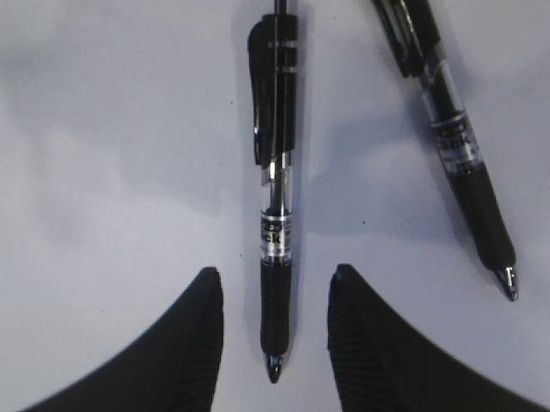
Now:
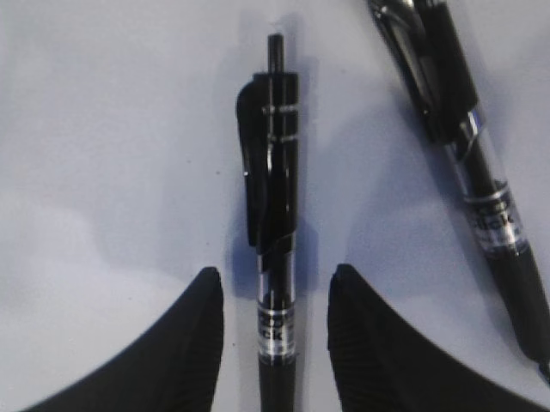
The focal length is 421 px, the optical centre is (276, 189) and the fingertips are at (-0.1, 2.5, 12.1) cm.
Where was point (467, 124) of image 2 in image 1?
[431, 57]
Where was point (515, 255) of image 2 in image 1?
[472, 171]
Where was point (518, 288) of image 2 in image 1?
[475, 201]
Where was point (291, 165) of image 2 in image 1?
[291, 93]
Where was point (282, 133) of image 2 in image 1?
[284, 64]
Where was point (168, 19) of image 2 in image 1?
out of view
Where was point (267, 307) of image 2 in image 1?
[268, 214]
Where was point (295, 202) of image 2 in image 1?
[294, 127]
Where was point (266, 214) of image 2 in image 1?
[269, 134]
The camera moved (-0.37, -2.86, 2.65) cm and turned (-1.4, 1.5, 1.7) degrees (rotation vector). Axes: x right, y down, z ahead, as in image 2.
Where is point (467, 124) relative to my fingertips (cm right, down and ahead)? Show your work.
Same point in image 1: (431, 57)
Lens distortion: small
Without the rotation = (431, 57) rotated by (1.4, -1.5, -1.7) degrees = (416, 42)
Shift in y = 42 - 124 = -82 px
Pixels from centre = 42 - 189 = -147 px
Depth = (focal length * move down - pixels from centre * move ahead) / shift = (421 * (-2.86) - (-147) * 2.65) / (-82) = (-1204.06 - (-389.55)) / (-82) = -814.51 / (-82) = 9.9 cm
Right of the camera = (x - centre x) * depth / focal length = (467 - 276) * 9.9 / 421 = 4.5 cm
Down from the camera = (y - centre y) * depth / focal length = (124 - 189) * 9.9 / 421 = -1.5 cm
From the fingertips = (right, down, depth) - fingertips = (4.5, -1.5, 9.9) - (-0.1, 2.5, 12.1) = (4.6, -4.0, -2.2) cm
Is that point where the fingertips would close? no
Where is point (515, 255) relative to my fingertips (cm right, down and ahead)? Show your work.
Same point in image 1: (472, 171)
Lens distortion: small
Without the rotation = (472, 171) rotated by (1.4, -1.5, -1.7) degrees = (458, 155)
Shift in y = 155 - 255 = -100 px
Pixels from centre = 155 - 189 = -34 px
Depth = (focal length * move down - pixels from centre * move ahead) / shift = (421 * (-2.86) - (-34) * 2.65) / (-100) = (-1204.06 - (-90.1)) / (-100) = -1113.96 / (-100) = 11.1 cm
Right of the camera = (x - centre x) * depth / focal length = (515 - 276) * 11.1 / 421 = 6.3 cm
Down from the camera = (y - centre y) * depth / focal length = (255 - 189) * 11.1 / 421 = 1.7 cm
From the fingertips = (right, down, depth) - fingertips = (6.3, 1.7, 11.1) - (-0.1, 2.5, 12.1) = (6.4, -0.8, -1.0) cm
Is that point where the fingertips would close? no
